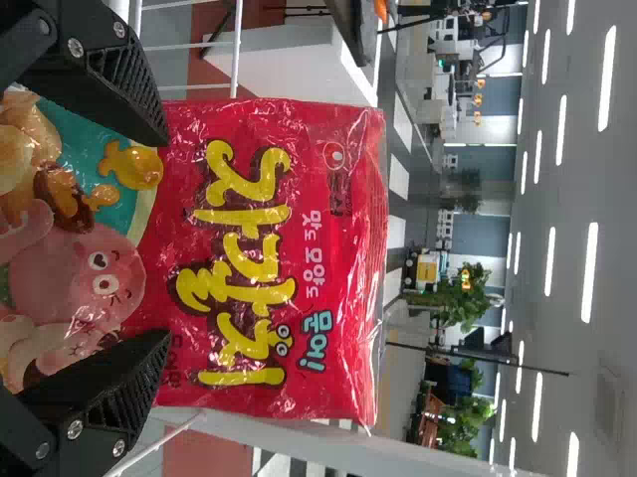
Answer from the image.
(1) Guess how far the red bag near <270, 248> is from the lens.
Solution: roughly 18.9cm
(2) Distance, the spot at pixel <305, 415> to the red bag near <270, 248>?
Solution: roughly 8.9cm
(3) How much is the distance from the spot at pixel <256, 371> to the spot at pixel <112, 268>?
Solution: roughly 8.2cm
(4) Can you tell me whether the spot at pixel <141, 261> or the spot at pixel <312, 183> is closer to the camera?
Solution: the spot at pixel <141, 261>
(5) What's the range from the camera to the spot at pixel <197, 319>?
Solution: roughly 18.3cm
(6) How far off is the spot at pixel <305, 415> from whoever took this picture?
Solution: roughly 20.1cm
